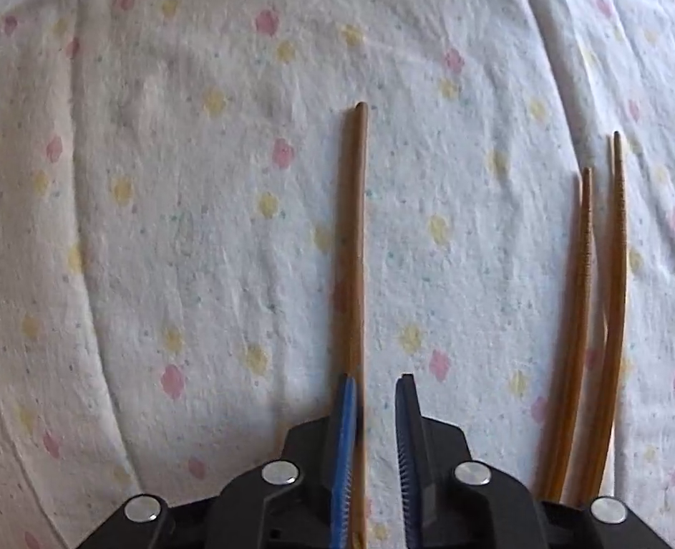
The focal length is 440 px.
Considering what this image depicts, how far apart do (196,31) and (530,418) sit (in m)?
0.180

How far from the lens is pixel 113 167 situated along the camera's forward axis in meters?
0.130

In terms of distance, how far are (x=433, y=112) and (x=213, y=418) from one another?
123 millimetres

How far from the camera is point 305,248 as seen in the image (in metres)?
0.134

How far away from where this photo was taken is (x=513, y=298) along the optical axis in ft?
0.454

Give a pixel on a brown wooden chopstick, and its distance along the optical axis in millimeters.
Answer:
(352, 269), 135 millimeters

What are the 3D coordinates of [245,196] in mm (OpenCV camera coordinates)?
(-29, -24, 133)

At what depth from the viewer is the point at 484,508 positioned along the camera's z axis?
0.202ft

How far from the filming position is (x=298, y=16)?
0.439ft

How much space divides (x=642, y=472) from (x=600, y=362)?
63mm

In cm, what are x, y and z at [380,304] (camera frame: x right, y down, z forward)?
(1.3, 0.9, 13.6)

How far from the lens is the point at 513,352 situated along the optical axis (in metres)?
0.138

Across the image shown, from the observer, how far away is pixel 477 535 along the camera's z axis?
0.196 feet

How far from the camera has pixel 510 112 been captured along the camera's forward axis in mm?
138

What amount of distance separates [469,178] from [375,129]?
3.5 centimetres
